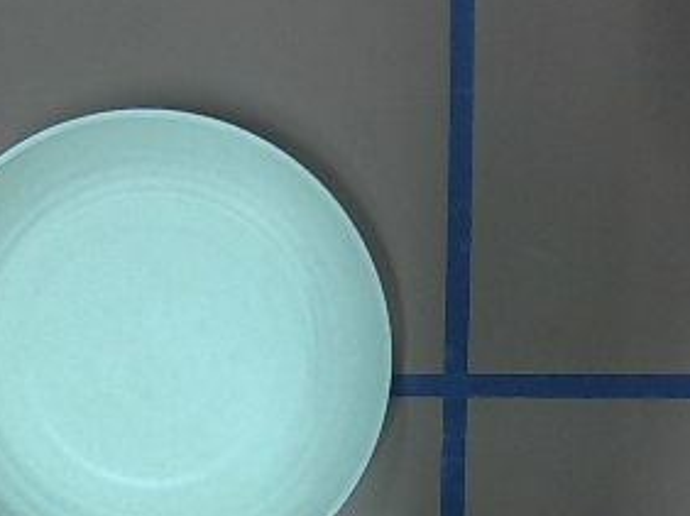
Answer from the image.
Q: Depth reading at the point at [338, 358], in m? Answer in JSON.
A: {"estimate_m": 0.474}
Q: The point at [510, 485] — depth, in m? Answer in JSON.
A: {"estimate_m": 0.482}
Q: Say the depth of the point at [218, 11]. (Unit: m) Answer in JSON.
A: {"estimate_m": 0.484}
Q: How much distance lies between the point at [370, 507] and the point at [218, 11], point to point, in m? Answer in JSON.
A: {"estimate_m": 0.220}
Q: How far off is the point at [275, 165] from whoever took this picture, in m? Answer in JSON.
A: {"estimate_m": 0.463}
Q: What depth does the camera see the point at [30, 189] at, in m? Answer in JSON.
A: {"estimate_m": 0.469}
